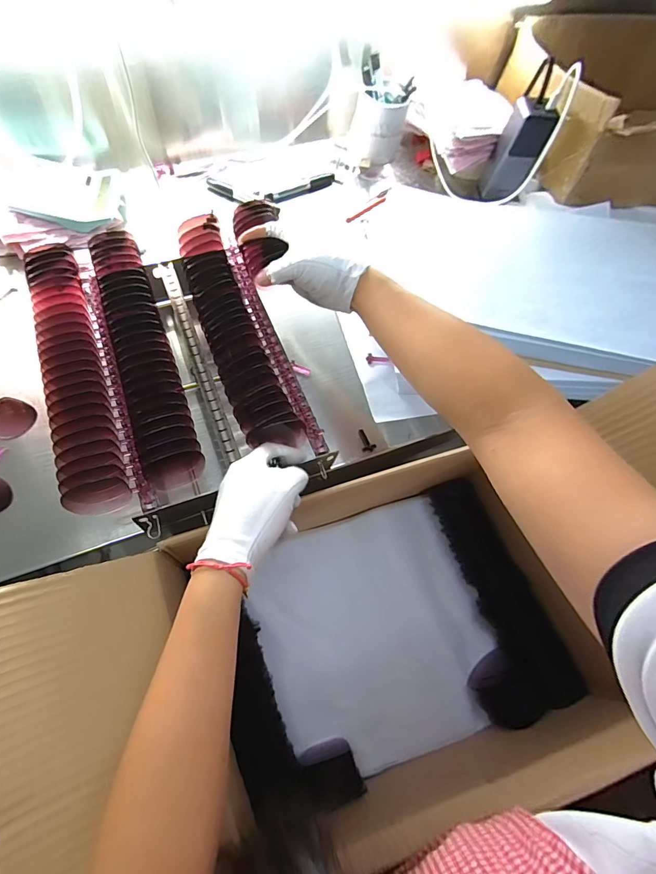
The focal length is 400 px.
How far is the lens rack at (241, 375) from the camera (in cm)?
42.5
